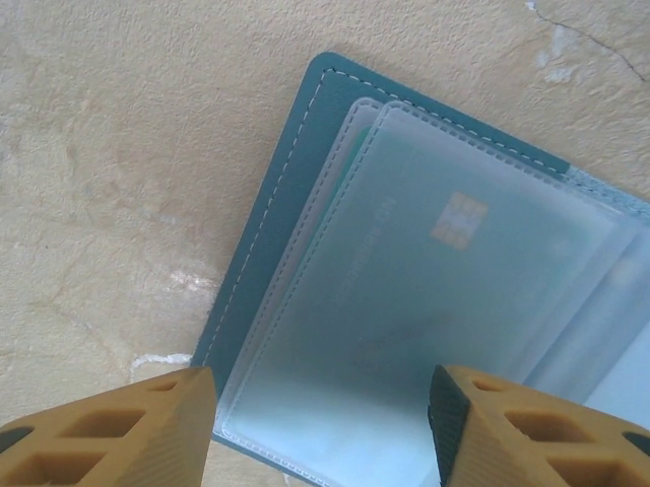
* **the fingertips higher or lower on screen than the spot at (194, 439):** higher
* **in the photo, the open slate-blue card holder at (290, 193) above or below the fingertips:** above
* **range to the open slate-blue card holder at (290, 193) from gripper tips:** 1.8in
